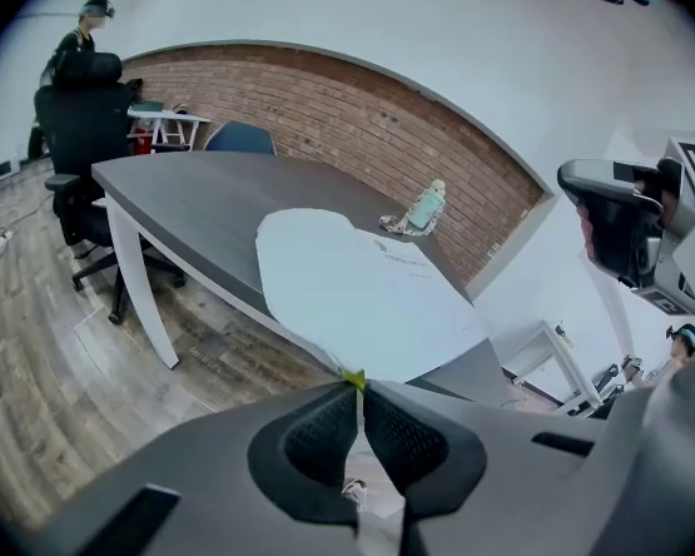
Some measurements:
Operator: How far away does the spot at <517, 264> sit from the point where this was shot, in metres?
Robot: 1.083 metres.
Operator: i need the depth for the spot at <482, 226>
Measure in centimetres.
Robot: 123.2 centimetres.
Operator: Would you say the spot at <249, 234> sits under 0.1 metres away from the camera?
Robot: No.
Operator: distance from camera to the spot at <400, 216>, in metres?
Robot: 0.901 metres.
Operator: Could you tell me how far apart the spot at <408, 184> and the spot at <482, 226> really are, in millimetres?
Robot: 648 millimetres.
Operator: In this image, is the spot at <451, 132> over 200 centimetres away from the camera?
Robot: No.
